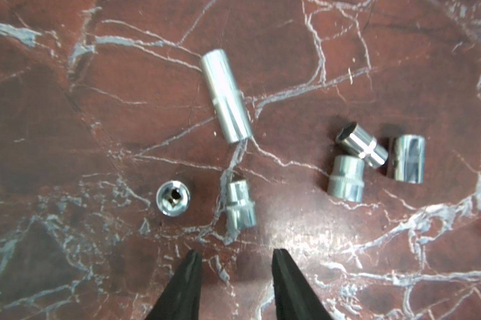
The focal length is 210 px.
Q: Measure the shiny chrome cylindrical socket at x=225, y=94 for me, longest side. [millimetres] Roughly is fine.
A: about 48 mm
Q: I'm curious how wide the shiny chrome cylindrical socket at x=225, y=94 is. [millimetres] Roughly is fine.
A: about 16 mm
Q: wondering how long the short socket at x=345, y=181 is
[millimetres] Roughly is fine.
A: about 23 mm
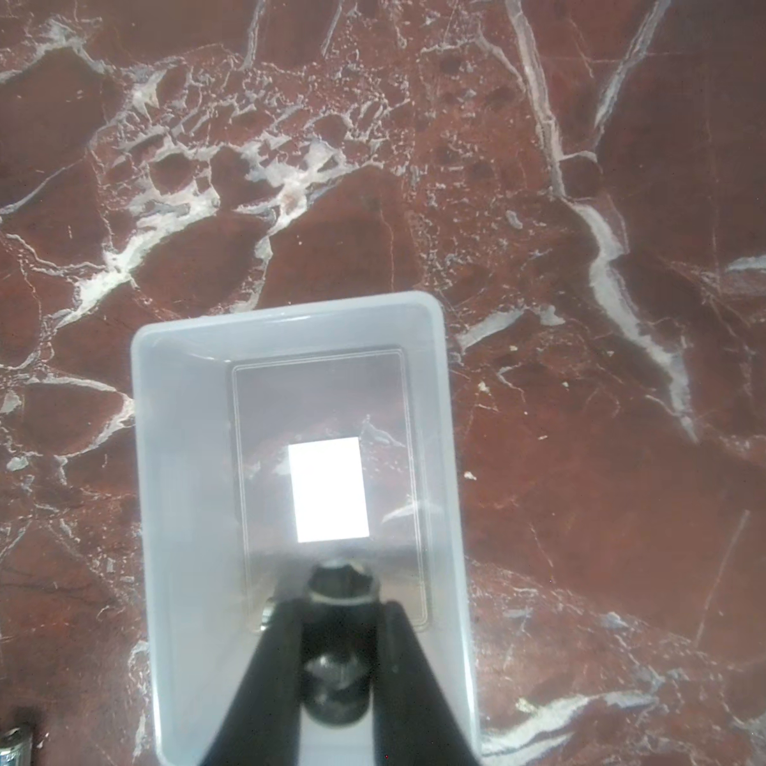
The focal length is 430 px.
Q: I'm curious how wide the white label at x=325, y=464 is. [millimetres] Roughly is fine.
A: about 35 mm
